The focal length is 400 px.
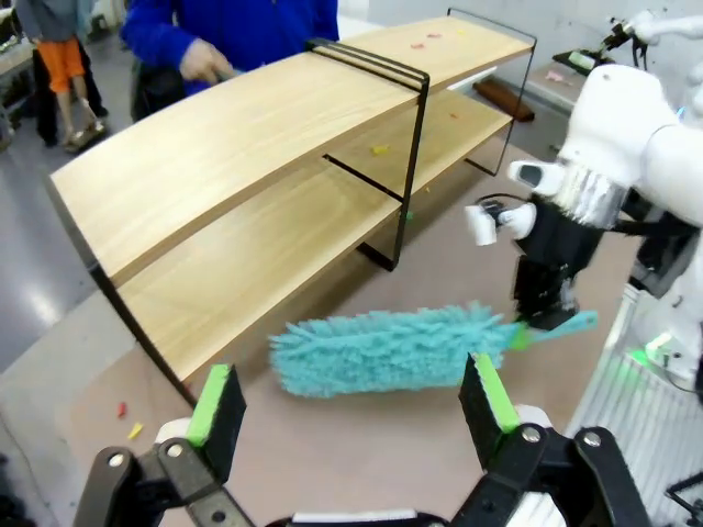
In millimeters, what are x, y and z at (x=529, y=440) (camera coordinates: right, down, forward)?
(46, 45, 90)

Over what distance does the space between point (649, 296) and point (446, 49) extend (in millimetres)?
827

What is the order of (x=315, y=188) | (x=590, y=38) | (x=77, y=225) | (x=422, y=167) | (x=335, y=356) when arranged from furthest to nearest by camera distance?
(x=590, y=38), (x=422, y=167), (x=315, y=188), (x=335, y=356), (x=77, y=225)

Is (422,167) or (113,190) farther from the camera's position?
(422,167)

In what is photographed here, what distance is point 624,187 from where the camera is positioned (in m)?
0.340

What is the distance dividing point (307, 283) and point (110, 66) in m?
4.438

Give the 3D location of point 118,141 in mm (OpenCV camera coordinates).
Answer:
(-254, -140, 368)

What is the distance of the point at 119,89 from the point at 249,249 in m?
3.535

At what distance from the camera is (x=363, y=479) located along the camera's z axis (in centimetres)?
48.4

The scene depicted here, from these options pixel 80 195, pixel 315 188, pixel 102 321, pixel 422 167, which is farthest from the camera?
pixel 102 321

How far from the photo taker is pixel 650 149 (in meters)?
0.310

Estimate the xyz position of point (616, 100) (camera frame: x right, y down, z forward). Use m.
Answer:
(0.266, -0.169, 0.313)

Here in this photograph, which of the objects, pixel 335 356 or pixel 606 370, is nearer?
pixel 335 356

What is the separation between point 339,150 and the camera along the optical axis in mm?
666

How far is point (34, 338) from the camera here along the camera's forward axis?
144.6 cm

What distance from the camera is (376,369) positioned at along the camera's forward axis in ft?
1.532

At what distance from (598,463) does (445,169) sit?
0.625 meters

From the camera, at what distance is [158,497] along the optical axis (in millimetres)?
86

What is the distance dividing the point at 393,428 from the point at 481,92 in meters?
2.560

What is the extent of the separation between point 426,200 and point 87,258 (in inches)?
27.71

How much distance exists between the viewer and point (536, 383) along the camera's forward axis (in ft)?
1.902

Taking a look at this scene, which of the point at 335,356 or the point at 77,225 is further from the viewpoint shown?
the point at 335,356

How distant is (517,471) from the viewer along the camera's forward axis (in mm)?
80
